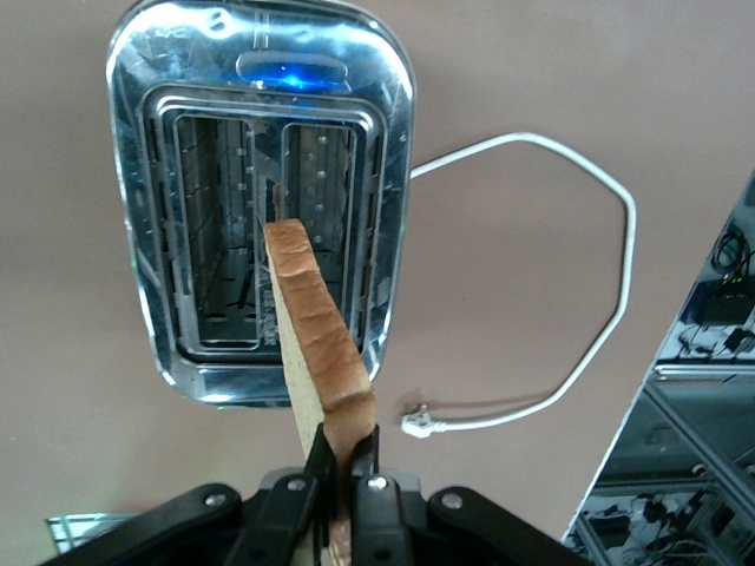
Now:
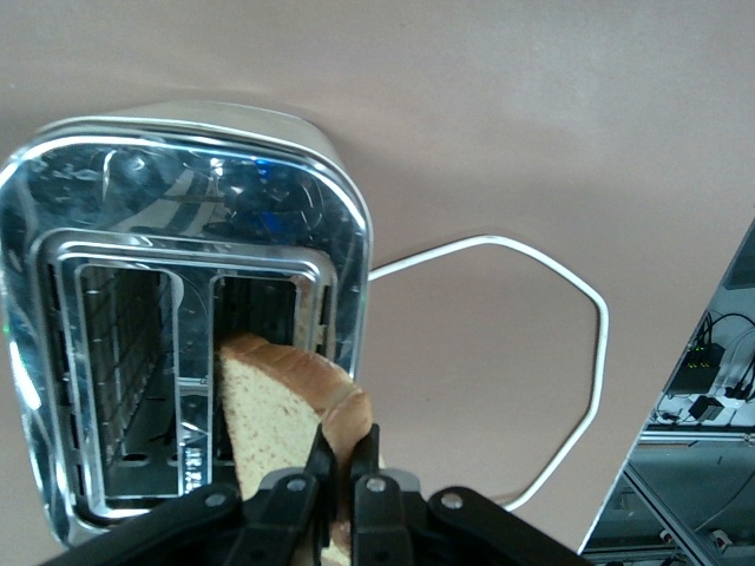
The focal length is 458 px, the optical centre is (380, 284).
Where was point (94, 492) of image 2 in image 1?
[190, 333]
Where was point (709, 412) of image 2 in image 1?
[745, 344]
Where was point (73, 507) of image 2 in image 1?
[175, 344]
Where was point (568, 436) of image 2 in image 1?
[597, 336]
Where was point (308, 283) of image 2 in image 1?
[362, 131]
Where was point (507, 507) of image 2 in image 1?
[540, 405]
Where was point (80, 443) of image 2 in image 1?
[177, 288]
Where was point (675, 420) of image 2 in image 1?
[709, 354]
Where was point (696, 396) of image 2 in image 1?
[732, 329]
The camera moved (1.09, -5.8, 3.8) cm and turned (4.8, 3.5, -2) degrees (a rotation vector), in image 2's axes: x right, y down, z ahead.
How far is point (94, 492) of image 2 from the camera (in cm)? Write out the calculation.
Match in image 1: (190, 333)
Lens distortion: small
With the camera's turn undone = (190, 333) rotated by (-4.8, -3.5, 2) degrees = (151, 367)
Parallax in y = 367 - 492 = -125 px
Pixels from centre = 367 - 284 = 83 px
Depth = (focal length * move down - pixels from centre * move ahead) / parallax = (458 * (-5.8) - 83 * 3.8) / (-125) = (-2656.4 - 315.4) / (-125) = -2971.8 / (-125) = 23.8 cm
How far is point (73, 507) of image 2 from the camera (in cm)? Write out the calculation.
Match in image 1: (175, 344)
Lens distortion: small
With the camera's turn undone = (175, 344) rotated by (-4.8, -3.5, 2) degrees = (134, 378)
Parallax in y = 378 - 507 = -129 px
Pixels from centre = 378 - 284 = 94 px
Depth = (focal length * move down - pixels from centre * move ahead) / parallax = (458 * (-5.8) - 94 * 3.8) / (-129) = (-2656.4 - 357.2) / (-129) = -3013.6 / (-129) = 23.4 cm
